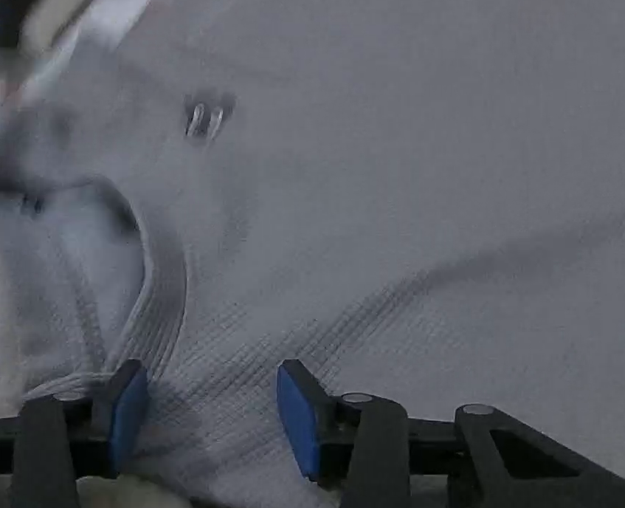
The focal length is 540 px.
the surface at 36,499 depth from viewpoint = 6 centimeters
straight-line distance the surface at 482,133 to the surface at 282,57 = 17 centimeters
the surface at 53,18 farther than the surface at 282,57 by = 21 centimeters
the surface at 36,2 z-depth = 57 centimeters
the surface at 84,414 depth (from camera) = 9 centimeters
the surface at 499,127 z distance from camera = 28 centimeters
the surface at 482,133 z distance from camera = 29 centimeters
